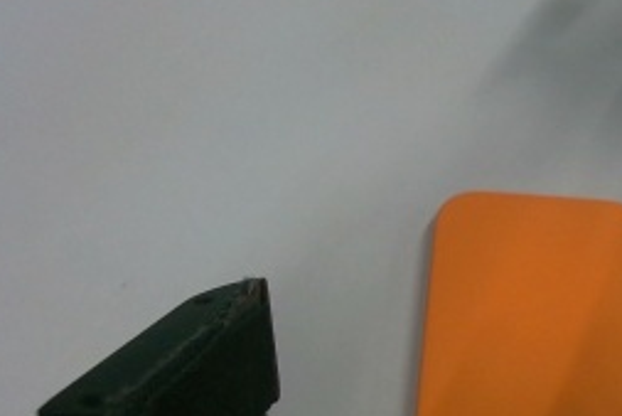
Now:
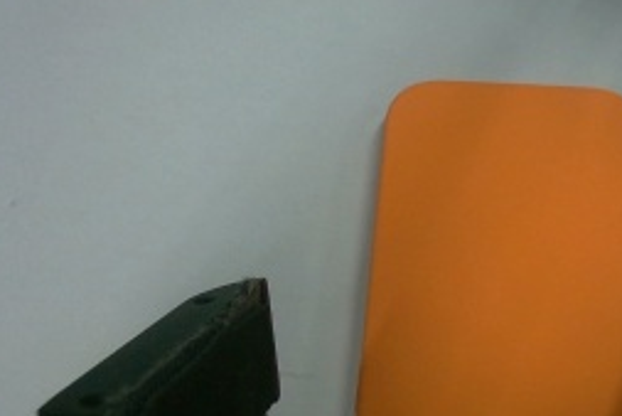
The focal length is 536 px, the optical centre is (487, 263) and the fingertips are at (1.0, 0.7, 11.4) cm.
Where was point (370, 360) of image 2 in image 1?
out of view
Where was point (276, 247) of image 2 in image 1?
[341, 330]
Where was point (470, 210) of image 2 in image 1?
[506, 301]
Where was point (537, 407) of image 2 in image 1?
out of view
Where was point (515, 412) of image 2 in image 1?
out of view
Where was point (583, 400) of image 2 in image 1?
out of view
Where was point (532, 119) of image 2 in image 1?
[556, 226]
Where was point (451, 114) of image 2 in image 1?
[489, 220]
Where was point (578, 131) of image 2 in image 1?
[595, 237]
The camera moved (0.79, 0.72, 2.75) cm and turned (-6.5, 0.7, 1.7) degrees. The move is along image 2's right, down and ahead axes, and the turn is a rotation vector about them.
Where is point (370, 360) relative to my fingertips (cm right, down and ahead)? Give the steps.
Match in image 1: out of view, so can't triangulate
Estimated depth ≈ 11.9 cm
Right of the camera = (x − centre x) × depth / focal length = (370 − 487) × 11.9 / 536 = -2.6 cm
Down from the camera = (y − centre y) × depth / focal length = (360 − 263) × 11.9 / 536 = 2.2 cm
From the fingertips = (right, down, depth) − fingertips = (-2.6, 2.2, 11.9) − (1.0, 0.7, 11.4) = (-3.6, 1.5, 0.5) cm
Between the fingers? maybe
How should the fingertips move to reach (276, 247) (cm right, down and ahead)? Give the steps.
Match in image 1: (341, 330)
Lens distortion: small
Without the rotation = (341, 330) rotated by (6.5, -0.7, -1.7) degrees = (336, 273)
Parallax in x = 336 − 276 = 60 px
Pixels from centre = 336 − 487 = -151 px
Depth = (focal length × move right − pixels from centre × move ahead) / parallax = (536 × 0.79 − (-151) × 2.75) / 60 = (423.44 − (-415.25)) / 60 = 838.69 / 60 = 14.0 cm
Right of the camera = (x − centre x) × depth / focal length = (276 − 487) × 14.0 / 536 = -5.5 cm
Down from the camera = (y − centre y) × depth / focal length = (247 − 263) × 14.0 / 536 = -0.4 cm
From the fingertips = (right, down, depth) − fingertips = (-5.5, -0.4, 14.0) − (1.0, 0.7, 11.4) = (-6.5, -1.1, 2.6) cm
Between the fingers? no
